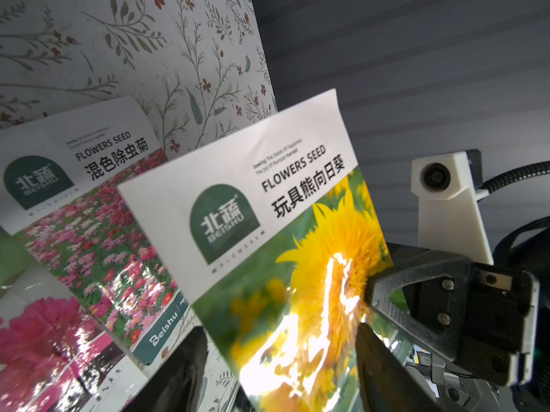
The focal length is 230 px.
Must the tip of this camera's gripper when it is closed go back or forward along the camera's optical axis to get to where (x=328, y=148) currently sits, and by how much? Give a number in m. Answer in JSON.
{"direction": "forward", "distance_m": 0.022}

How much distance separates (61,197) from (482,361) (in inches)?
10.65

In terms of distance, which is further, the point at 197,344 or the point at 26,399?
the point at 26,399

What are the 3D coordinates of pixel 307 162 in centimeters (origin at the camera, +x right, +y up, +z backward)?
(1.5, 1.9, -11.0)

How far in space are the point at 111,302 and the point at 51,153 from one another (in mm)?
100

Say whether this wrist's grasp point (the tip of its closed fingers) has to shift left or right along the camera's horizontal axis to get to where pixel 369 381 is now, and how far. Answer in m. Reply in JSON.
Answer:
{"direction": "right", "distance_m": 0.032}

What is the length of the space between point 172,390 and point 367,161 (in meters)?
0.499

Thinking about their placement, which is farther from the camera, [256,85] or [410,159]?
[410,159]

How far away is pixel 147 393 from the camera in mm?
63

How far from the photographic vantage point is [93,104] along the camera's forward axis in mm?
161

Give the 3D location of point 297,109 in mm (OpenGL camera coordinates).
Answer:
(11, 42, -107)

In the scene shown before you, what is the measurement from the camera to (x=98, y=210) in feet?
0.531

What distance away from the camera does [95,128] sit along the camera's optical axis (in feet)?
0.531

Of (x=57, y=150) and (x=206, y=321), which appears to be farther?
(x=57, y=150)

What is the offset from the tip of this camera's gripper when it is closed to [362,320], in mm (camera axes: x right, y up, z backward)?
(47, -8, -31)

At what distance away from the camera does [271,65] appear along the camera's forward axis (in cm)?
46.3

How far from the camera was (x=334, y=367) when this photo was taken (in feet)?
0.381

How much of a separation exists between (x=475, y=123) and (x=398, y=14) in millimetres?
213

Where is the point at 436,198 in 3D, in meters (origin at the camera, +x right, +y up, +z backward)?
(0.118, 0.005, -0.169)

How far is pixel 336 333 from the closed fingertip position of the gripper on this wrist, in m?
0.038

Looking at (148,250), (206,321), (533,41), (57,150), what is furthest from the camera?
(533,41)

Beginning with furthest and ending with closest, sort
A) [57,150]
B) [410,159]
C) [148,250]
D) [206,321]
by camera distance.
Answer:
1. [410,159]
2. [148,250]
3. [57,150]
4. [206,321]

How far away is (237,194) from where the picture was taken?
90 millimetres

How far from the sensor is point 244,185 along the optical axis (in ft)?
0.303

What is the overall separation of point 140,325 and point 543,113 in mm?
594

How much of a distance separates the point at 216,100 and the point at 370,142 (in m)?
0.326

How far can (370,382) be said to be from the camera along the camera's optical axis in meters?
0.079
